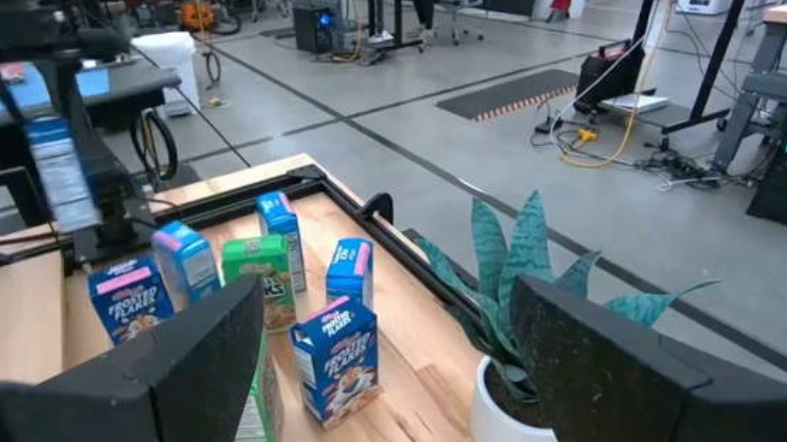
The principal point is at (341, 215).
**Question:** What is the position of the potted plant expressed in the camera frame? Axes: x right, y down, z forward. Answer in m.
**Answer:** (0.143, 0.187, 0.388)

